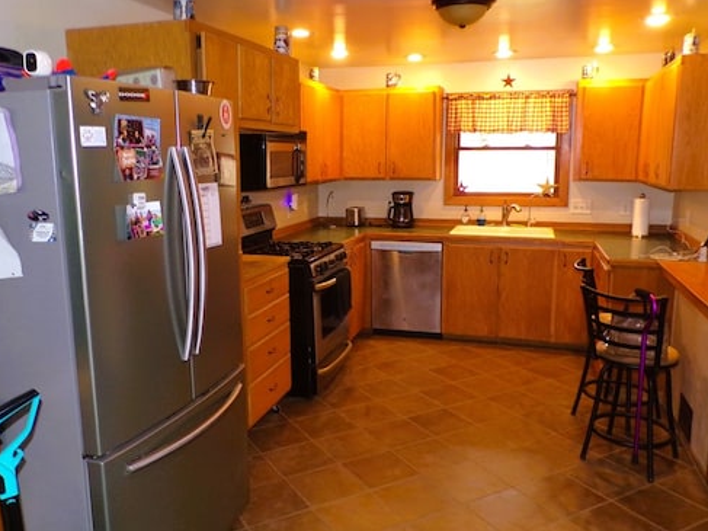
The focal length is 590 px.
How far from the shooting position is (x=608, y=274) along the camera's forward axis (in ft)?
12.9

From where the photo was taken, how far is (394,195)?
18.0 feet

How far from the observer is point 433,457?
10.3ft

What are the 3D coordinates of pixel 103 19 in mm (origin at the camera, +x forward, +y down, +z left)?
(2887, -1223, 1245)

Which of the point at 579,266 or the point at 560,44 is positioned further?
the point at 560,44

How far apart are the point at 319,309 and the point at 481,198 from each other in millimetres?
2342

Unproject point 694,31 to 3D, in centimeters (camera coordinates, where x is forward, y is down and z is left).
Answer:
(403, -158, -229)

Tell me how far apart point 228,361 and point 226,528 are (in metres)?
0.68

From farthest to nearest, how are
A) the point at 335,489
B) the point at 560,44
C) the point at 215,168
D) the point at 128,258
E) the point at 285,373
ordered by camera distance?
the point at 560,44 > the point at 285,373 > the point at 335,489 > the point at 215,168 > the point at 128,258

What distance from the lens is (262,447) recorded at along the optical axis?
323 cm

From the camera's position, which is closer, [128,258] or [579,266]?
[128,258]

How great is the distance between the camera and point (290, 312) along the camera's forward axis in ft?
12.1

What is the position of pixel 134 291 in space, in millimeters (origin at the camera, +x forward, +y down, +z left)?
(1851, 82, 693)

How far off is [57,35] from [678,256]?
12.4 ft

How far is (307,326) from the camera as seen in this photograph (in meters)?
3.74

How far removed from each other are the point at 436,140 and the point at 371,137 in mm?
574

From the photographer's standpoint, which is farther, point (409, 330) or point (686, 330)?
point (409, 330)

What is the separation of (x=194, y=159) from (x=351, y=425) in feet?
6.49

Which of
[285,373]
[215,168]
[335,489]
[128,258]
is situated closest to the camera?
[128,258]

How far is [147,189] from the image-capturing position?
1.88 meters

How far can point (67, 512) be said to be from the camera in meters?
1.80

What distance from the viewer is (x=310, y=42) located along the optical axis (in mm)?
4267

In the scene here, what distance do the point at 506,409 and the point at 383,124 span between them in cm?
269
